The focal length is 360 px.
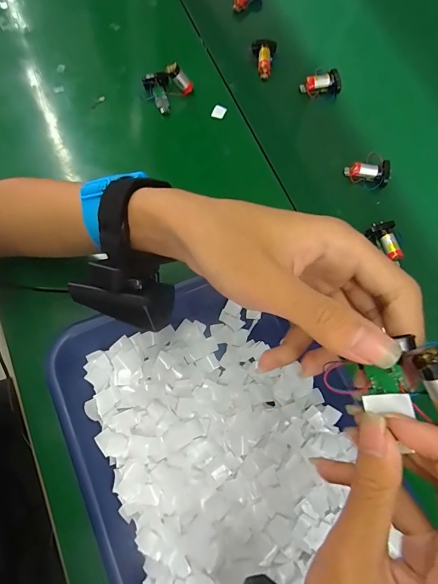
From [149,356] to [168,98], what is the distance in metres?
0.328

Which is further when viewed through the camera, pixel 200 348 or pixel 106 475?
pixel 200 348

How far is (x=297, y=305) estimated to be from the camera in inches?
6.58

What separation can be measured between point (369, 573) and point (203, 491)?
0.194 metres

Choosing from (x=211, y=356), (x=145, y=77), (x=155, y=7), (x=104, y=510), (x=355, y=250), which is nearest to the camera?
(x=355, y=250)

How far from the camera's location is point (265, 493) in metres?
0.318

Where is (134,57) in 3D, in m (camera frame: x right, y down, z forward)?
(-0.110, -0.304, 0.474)

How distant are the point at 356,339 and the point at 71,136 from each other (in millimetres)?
423

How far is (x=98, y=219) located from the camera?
0.774 feet

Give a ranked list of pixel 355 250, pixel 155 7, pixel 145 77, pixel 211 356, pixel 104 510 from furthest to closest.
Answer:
pixel 155 7 > pixel 145 77 > pixel 211 356 > pixel 104 510 > pixel 355 250

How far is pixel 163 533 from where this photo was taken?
0.303 meters

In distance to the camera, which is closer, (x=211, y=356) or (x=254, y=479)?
(x=254, y=479)

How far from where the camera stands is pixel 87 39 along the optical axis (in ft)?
1.590

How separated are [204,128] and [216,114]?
2.4 cm

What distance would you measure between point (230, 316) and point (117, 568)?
232 mm

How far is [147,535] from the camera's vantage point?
11.72 inches

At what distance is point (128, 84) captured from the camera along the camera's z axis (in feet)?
1.525

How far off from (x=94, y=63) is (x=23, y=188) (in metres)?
0.280

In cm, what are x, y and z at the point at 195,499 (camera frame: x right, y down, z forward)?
(-2.0, 17.9, 31.4)

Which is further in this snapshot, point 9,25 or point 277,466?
point 9,25

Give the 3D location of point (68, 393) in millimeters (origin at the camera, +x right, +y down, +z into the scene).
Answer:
(-133, 90, 321)

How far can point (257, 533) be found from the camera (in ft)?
1.011

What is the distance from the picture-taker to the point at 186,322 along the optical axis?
37.1 centimetres
